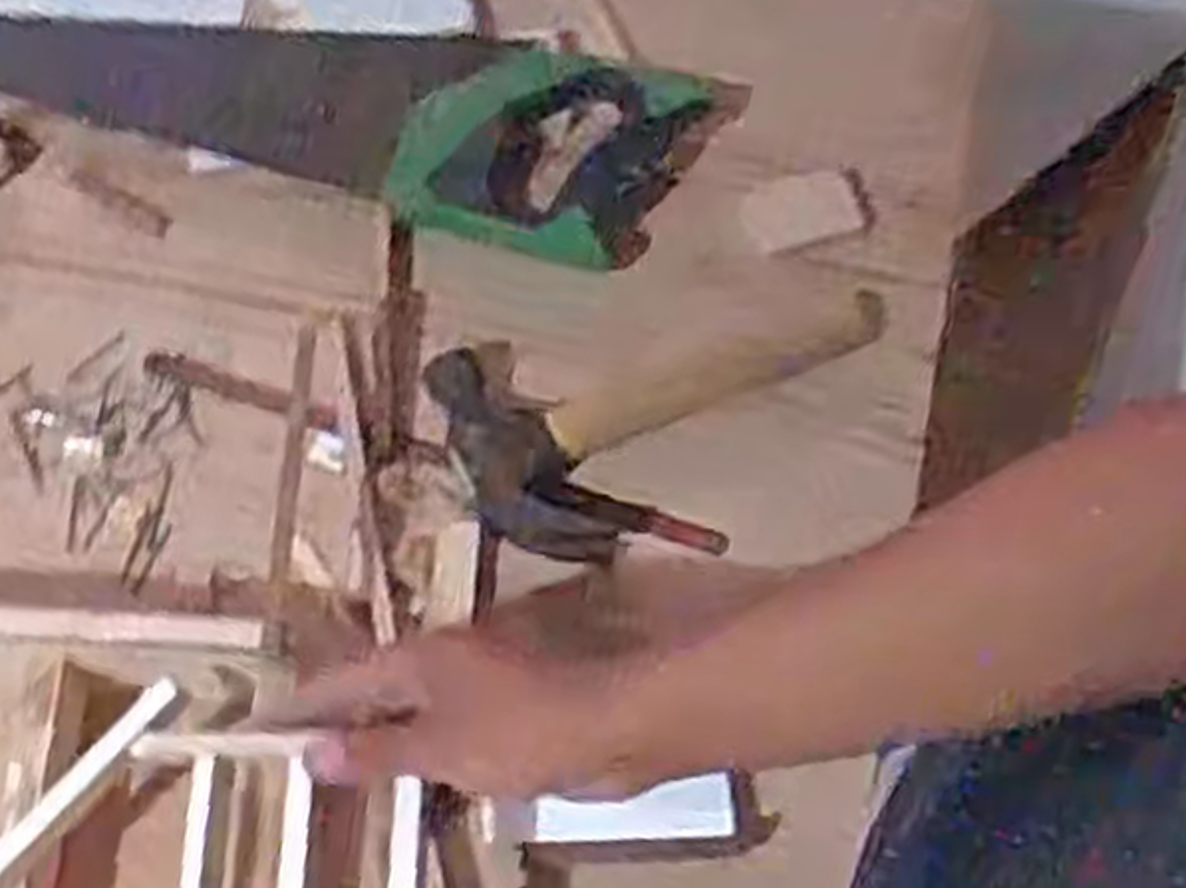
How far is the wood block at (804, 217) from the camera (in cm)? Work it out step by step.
Opposite edges: (741, 231), (867, 195)
Physical size ≈ 6.9 cm
Size in the image = √((867 - 741)² + (231 - 195)²) = 131 px
Focal length ≈ 1560 px
Distance = focal length × physical size / size in the image = 1560 × 6.9 / 131 = 82.2 cm
